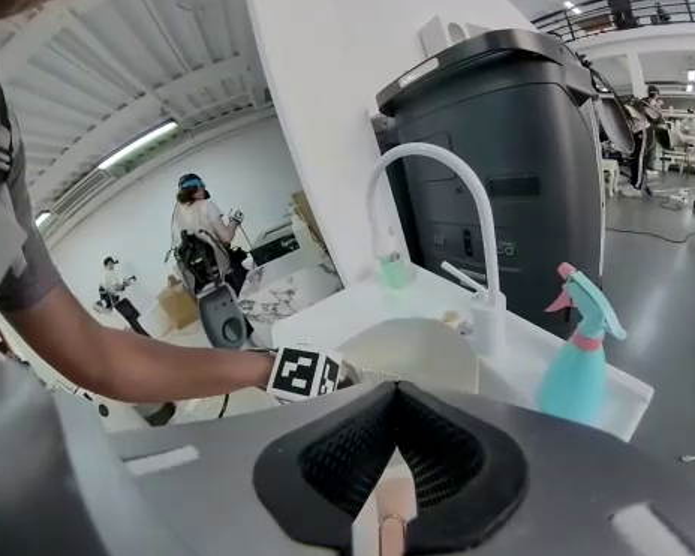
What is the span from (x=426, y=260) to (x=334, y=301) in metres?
0.38

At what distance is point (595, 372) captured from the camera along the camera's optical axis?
5.59 inches

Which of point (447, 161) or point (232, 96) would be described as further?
point (232, 96)

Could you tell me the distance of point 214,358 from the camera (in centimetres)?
27.6

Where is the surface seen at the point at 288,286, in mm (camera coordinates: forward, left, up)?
(1047, 270, -41)

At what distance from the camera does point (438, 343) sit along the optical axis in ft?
1.41

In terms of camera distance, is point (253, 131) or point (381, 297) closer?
point (381, 297)

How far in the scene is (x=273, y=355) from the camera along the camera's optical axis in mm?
321

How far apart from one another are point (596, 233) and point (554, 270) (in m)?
0.25

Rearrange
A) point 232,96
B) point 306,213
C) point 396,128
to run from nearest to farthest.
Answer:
point 396,128 → point 306,213 → point 232,96

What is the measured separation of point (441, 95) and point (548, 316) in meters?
0.66

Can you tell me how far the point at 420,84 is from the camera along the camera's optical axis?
424 mm

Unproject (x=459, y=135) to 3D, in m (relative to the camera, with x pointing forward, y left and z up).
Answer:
(0.447, -0.258, 0.351)

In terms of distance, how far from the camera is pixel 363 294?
27.17 inches

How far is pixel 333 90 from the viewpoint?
557 millimetres

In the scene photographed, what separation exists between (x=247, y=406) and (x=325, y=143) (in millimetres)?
1783

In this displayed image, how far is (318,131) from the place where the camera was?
591 millimetres

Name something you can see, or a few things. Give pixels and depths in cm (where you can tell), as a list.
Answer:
- dark bin (513, 162): 36.8 cm
- pan handle (385, 535)
